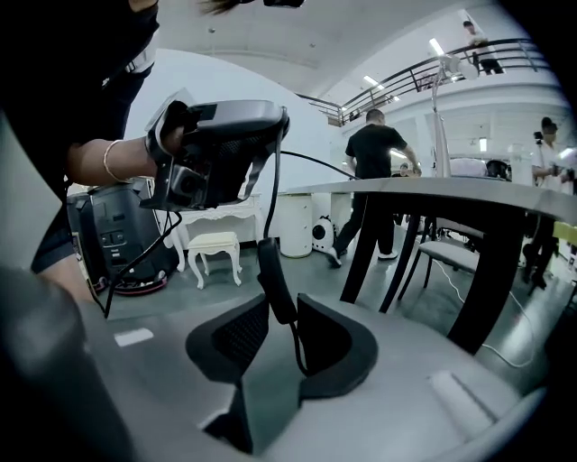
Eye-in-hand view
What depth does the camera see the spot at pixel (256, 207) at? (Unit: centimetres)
Approx. 141.7 cm

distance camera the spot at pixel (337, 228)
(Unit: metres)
Approx. 1.630 m

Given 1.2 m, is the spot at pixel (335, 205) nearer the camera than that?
No

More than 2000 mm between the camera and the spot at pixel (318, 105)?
Yes

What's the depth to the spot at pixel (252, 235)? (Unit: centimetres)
Approx. 182.6 cm

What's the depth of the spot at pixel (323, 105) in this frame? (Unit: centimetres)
Approx. 339.0 cm

